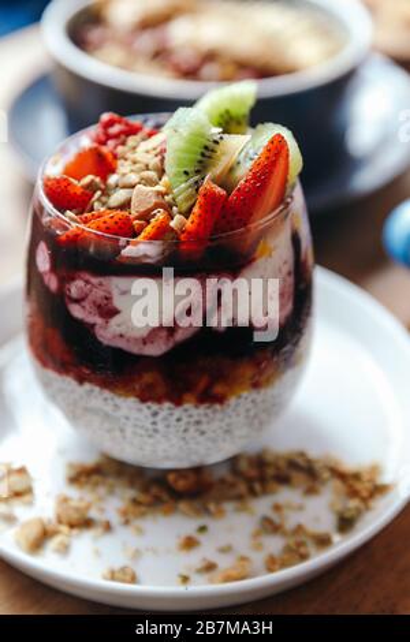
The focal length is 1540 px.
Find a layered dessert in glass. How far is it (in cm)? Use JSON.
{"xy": [172, 282], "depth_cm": 47.6}
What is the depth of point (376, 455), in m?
0.55
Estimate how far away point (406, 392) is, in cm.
56.7
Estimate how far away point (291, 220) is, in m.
0.50
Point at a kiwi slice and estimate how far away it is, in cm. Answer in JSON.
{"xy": [197, 153], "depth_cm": 48.5}
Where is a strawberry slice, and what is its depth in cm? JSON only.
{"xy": [257, 189], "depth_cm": 48.2}
